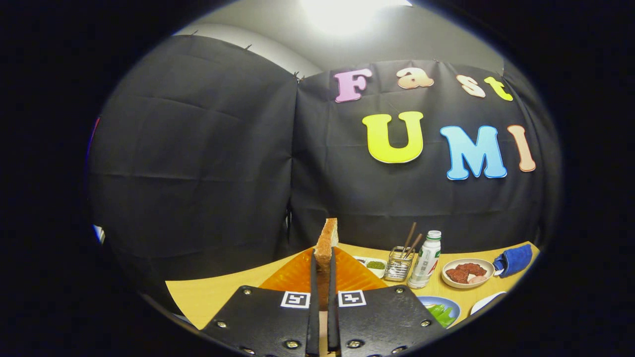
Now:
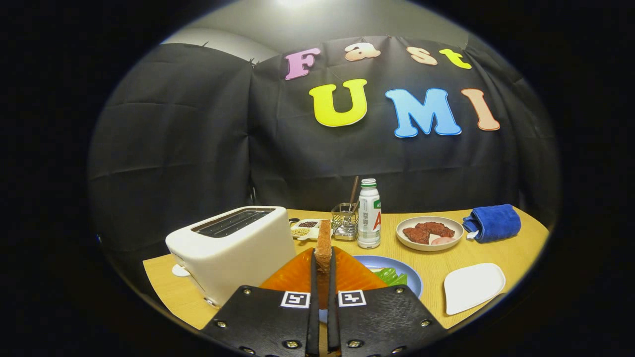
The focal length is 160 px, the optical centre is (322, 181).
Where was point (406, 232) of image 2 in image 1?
[449, 273]
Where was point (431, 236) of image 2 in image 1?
[469, 276]
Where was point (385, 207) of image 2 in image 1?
hidden
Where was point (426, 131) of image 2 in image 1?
[477, 173]
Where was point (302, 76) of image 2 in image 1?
[353, 100]
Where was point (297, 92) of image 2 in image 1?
[349, 118]
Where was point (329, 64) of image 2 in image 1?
[382, 89]
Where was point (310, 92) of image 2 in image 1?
[364, 120]
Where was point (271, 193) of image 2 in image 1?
[312, 223]
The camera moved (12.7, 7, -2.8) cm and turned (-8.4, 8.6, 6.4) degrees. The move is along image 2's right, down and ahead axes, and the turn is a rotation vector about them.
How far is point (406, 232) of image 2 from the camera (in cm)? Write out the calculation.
Match in image 1: (449, 273)
Lens distortion: too large to triangulate
Depth by eye ≈ 41.0 cm
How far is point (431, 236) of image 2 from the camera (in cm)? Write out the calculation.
Match in image 1: (469, 276)
Lens distortion: too large to triangulate
Depth by eye ≈ 35.2 cm
